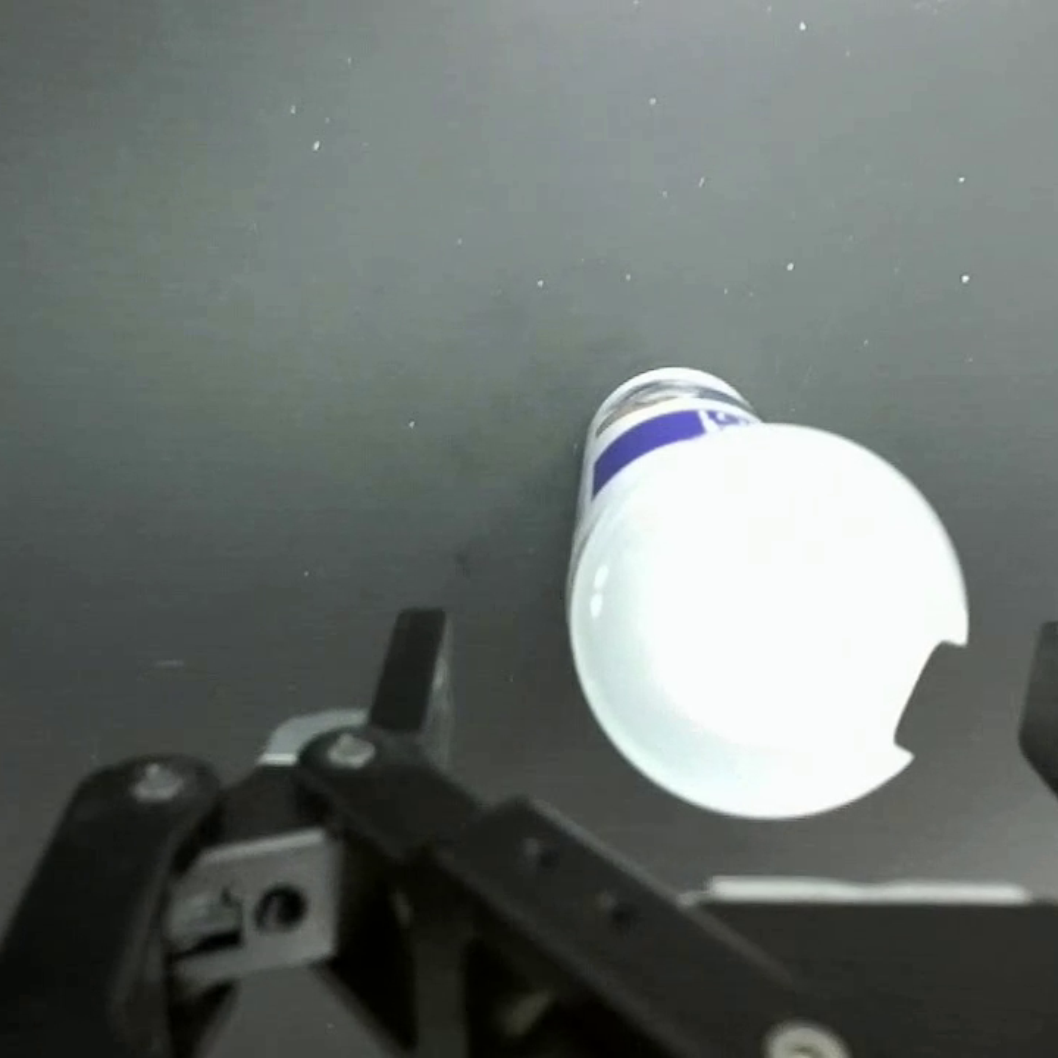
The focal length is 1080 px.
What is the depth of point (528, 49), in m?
0.340
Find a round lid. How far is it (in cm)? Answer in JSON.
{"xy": [772, 617], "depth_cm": 19.7}
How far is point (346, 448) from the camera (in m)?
0.378
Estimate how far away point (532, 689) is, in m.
0.399
